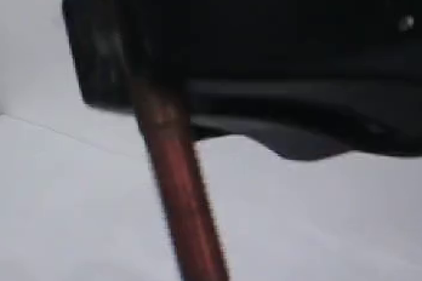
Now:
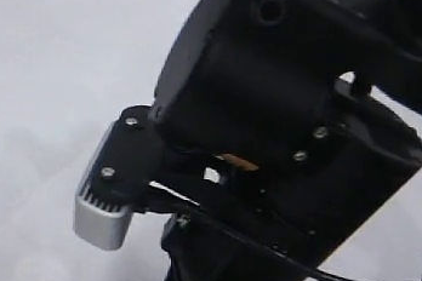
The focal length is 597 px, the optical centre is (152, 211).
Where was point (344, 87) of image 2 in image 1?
moved
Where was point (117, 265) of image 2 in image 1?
out of view
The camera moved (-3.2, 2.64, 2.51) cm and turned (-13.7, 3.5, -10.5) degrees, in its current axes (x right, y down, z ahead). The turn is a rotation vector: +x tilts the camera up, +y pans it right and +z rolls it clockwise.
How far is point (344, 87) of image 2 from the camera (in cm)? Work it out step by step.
Same point in image 1: it moved, so can't triangulate
Estimated depth ≈ 21.9 cm
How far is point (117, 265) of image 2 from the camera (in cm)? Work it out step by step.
Same point in image 1: out of view, so can't triangulate
Estimated depth ≈ 39.3 cm
